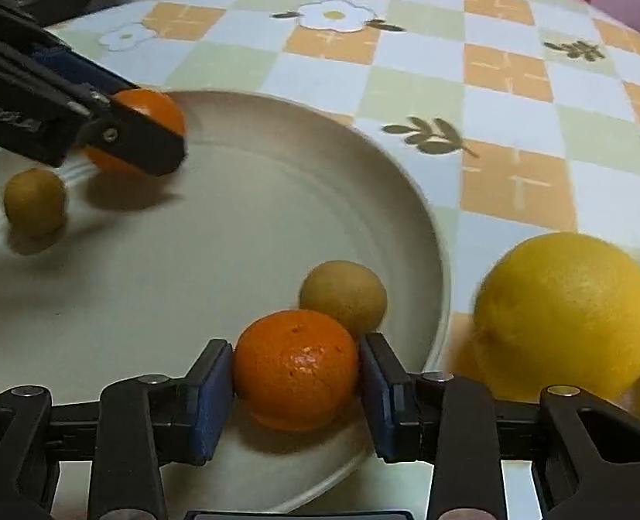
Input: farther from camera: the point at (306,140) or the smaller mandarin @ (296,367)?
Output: My answer is the point at (306,140).
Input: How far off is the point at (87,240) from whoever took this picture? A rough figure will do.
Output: The camera is 9 inches from the point at (87,240).
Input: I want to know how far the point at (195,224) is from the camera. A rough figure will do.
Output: It's 9 inches away.
